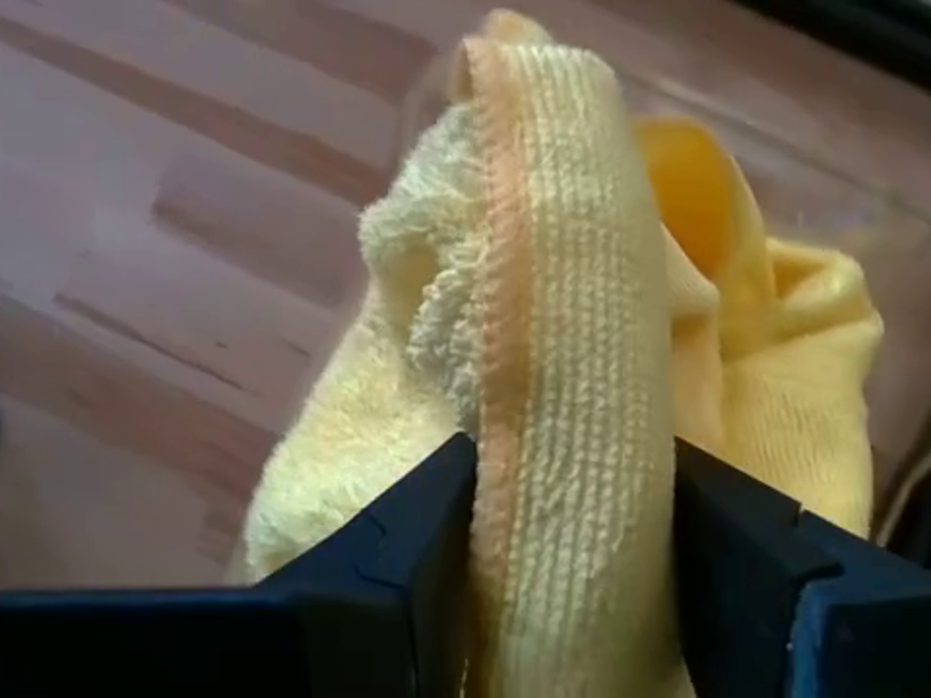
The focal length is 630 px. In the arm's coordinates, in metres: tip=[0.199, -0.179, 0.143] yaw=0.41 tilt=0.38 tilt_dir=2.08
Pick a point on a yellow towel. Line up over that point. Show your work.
Yellow towel: at (557, 313)
Spot straight below the gripper: (571, 458)
Error right in the image: about -0.004 m
Error up in the image: about 0.024 m
Image right, in the arm's axes = (cos(yaw), sin(yaw)) = (cos(0.41), sin(0.41)) = (0.917, 0.399)
Image up, in the arm's axes = (-sin(yaw), cos(yaw)) = (-0.399, 0.917)
Move = error right * image right + error up * image up = -0.004 * (0.917, 0.399) + 0.024 * (-0.399, 0.917) = (-0.013, 0.020) m
Goal = tip + move = (0.199, -0.179) + (-0.013, 0.020) = (0.186, -0.159) m
Distance to move = sqrt((-0.013)^2 + 0.020^2) = 0.024 m
Already lined up (within 0.02 m)? 0.024 >= 0.02, so no
